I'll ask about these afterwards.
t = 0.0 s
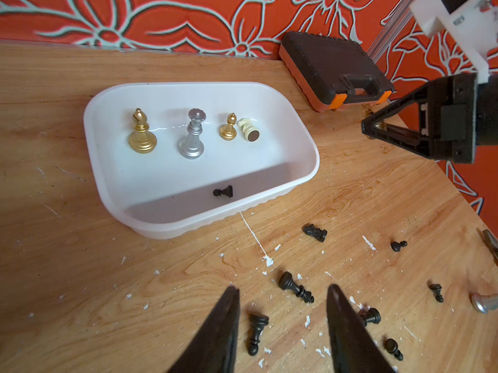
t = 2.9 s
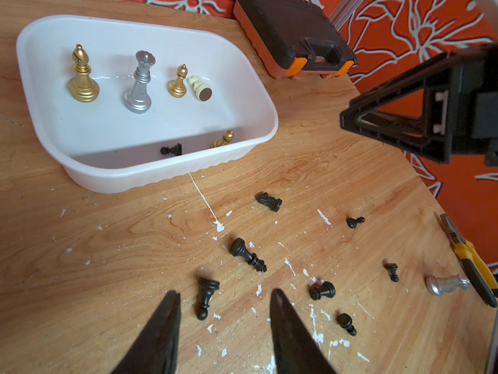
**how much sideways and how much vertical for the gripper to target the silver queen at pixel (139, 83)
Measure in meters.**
0.091 to the left, 0.060 up

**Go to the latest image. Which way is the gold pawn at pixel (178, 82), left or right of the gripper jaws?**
left

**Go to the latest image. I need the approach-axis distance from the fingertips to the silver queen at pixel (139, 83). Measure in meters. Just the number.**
0.194

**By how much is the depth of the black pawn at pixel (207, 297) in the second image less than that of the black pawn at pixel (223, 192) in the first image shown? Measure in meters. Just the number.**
0.073

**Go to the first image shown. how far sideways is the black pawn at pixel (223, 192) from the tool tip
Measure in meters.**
0.074 to the left

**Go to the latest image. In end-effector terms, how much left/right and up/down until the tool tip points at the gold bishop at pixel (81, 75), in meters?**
0.145 to the left, 0.068 up

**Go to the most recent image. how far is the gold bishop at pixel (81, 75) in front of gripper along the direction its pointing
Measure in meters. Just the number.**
0.183

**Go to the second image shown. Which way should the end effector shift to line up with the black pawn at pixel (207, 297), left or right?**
left

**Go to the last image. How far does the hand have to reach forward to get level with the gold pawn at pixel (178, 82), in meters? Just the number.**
0.250

